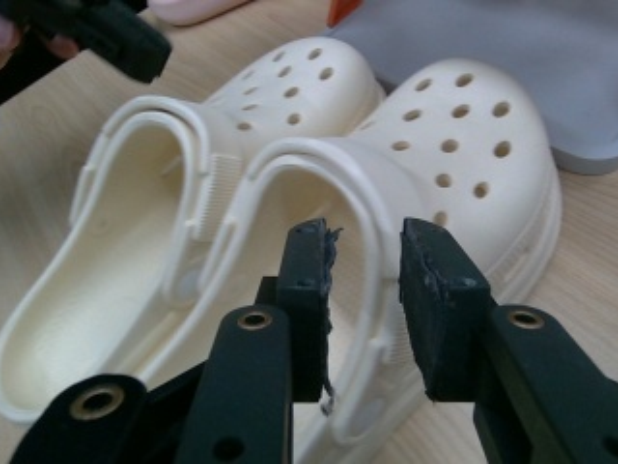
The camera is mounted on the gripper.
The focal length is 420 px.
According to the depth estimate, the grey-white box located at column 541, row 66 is 26 centimetres from the camera.
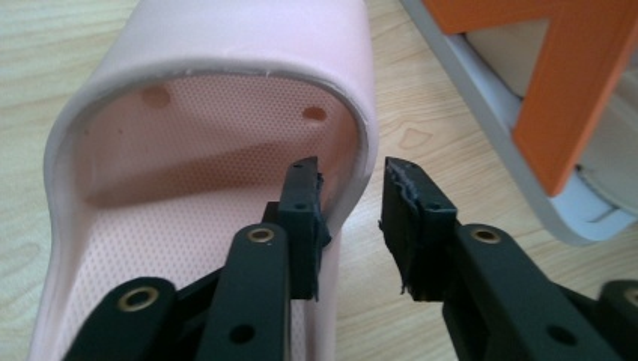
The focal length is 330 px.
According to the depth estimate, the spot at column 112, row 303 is 6 centimetres from the camera.
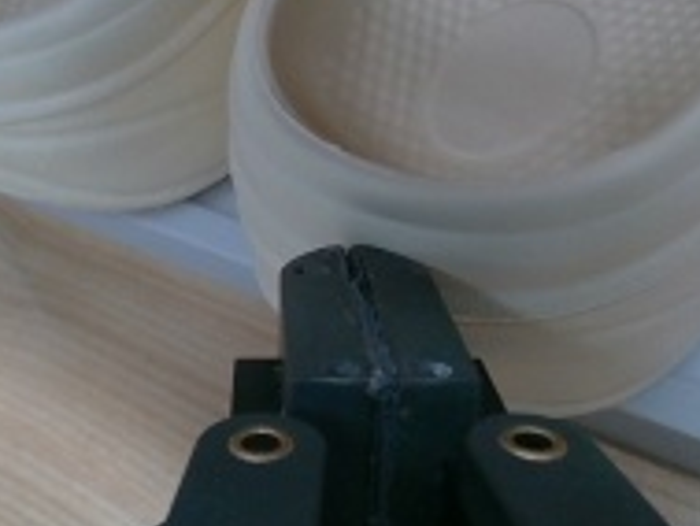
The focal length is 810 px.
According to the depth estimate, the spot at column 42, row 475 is 15 centimetres from the camera.
